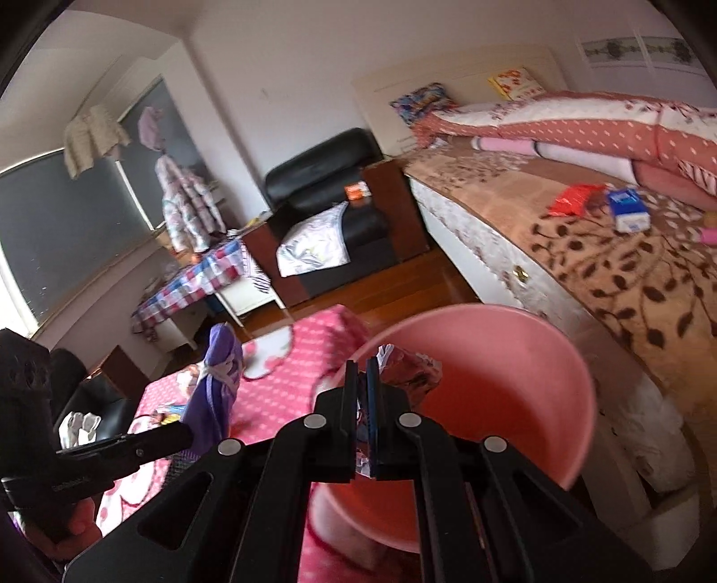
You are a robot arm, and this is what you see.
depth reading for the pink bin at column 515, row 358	9.6 in
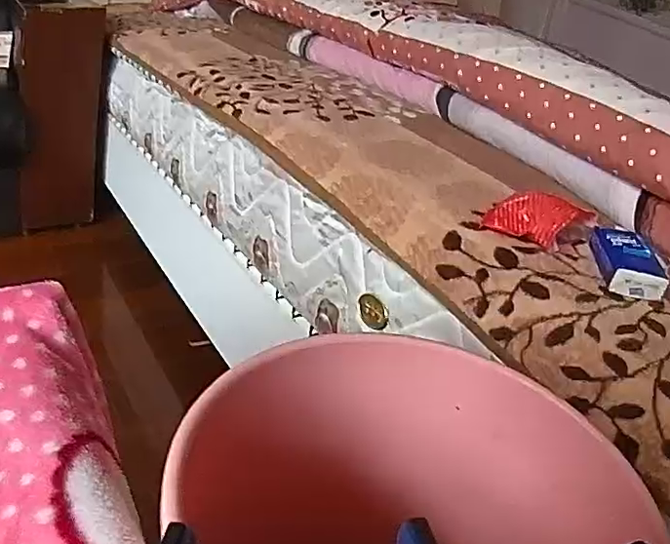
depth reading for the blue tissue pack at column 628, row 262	18.5 in
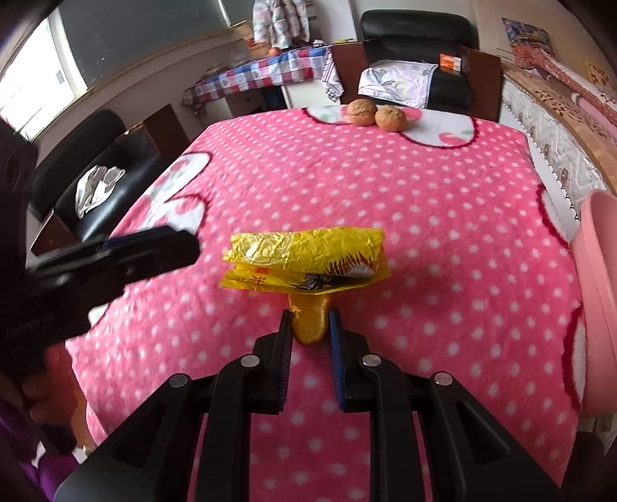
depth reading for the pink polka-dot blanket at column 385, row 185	7.5 in
